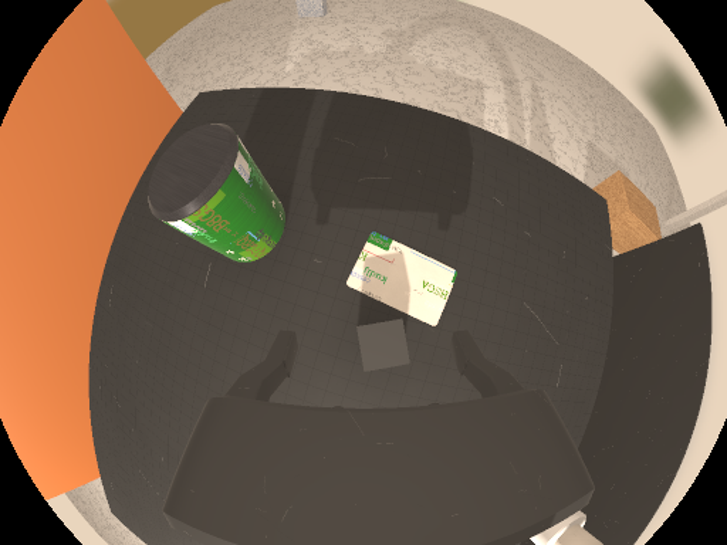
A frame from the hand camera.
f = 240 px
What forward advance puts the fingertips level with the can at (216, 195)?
Estimated 1.1 cm.
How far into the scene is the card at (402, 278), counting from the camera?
It's about 20.8 cm away.
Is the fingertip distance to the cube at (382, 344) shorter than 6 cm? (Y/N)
Y.
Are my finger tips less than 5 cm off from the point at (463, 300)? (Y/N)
N.
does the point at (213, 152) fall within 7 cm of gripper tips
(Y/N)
N.
